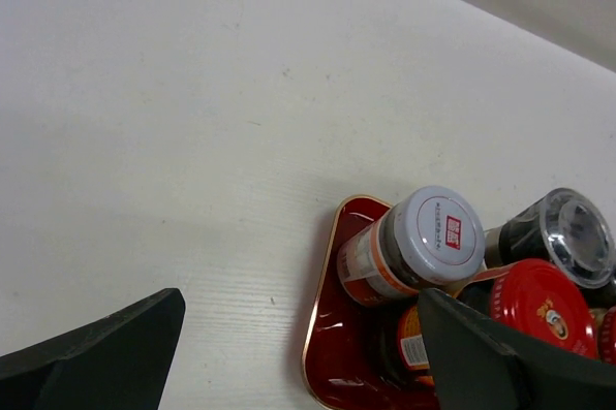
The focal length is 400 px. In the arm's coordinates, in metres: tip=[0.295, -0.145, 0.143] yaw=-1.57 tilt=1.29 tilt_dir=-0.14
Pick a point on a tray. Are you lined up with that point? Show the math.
Tray: at (341, 377)
Spot straight below the gripper: (220, 349)
Gap right in the image: about 0.087 m
Gap up in the image: about -0.016 m
Image right, in the arm's axes = (cos(yaw), sin(yaw)) = (cos(-1.57), sin(-1.57)) = (0.001, -1.000)
Image up, in the arm's axes = (-sin(yaw), cos(yaw)) = (1.000, 0.001)
Move = gap right * image right + gap up * image up = 0.087 * (0.001, -1.000) + (-0.016) * (1.000, 0.001) = (-0.016, -0.087) m
New position = tip + move = (0.295, -0.145) + (-0.016, -0.087) = (0.279, -0.232) m
Distance to move = sqrt((-0.016)^2 + (-0.087)^2) = 0.088 m
Lined up (within 0.02 m)? 0.088 >= 0.02, so no
